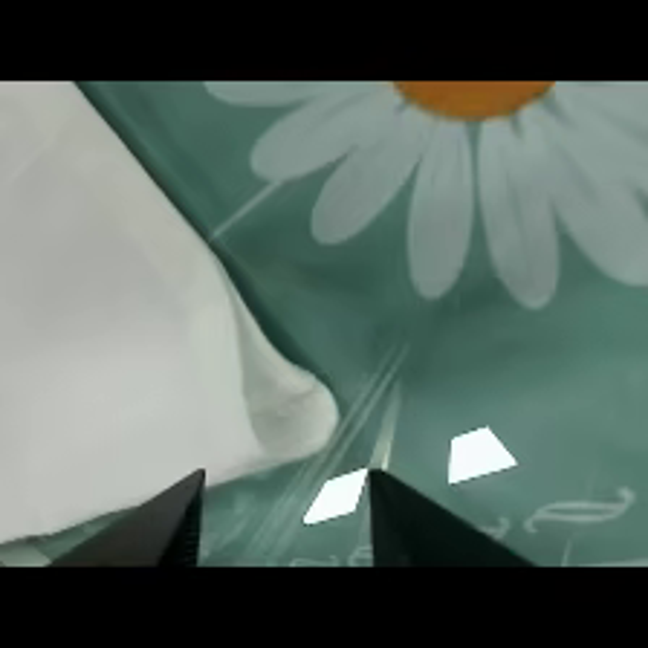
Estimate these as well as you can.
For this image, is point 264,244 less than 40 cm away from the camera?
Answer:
Yes
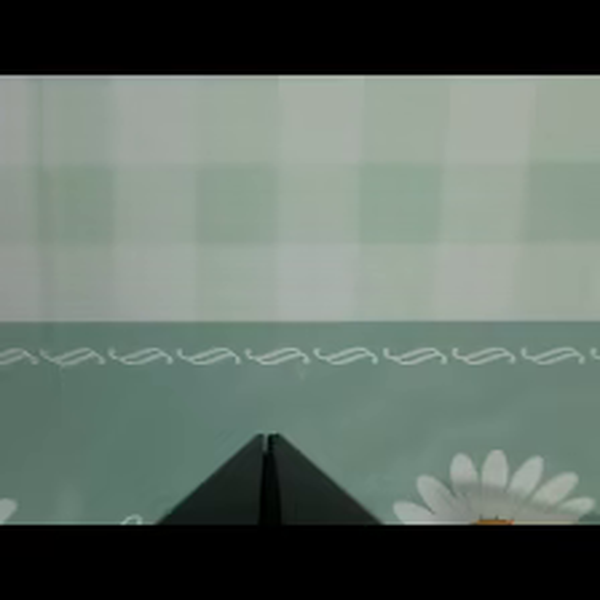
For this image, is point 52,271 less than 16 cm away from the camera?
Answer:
No
